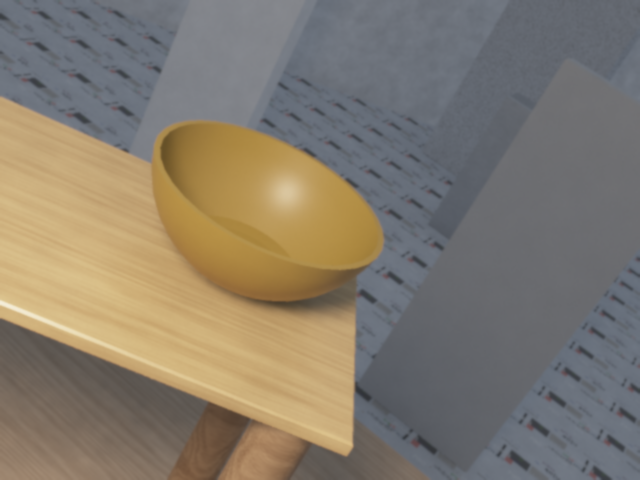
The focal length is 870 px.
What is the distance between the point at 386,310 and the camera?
2.353 m

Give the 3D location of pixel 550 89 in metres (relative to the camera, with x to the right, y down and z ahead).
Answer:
(0.437, -0.285, 1.641)

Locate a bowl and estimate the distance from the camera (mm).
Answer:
(260, 211), 471 mm

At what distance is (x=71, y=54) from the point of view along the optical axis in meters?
2.776

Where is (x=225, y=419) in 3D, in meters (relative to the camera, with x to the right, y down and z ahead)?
(-0.058, 0.110, 0.532)

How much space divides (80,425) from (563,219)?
4.068 ft

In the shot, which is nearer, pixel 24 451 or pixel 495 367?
pixel 24 451

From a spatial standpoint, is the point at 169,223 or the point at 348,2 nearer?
the point at 169,223

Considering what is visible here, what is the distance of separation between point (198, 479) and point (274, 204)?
20.0cm

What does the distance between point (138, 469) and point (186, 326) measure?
30.1 cm

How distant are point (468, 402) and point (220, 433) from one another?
1414mm

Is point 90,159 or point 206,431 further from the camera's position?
point 206,431

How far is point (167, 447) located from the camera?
670 millimetres

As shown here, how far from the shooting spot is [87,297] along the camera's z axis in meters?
0.365

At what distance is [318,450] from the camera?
74.6 centimetres

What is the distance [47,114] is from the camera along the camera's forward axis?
2390 millimetres

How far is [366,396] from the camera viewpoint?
199.3 cm

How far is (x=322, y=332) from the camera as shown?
0.424 metres
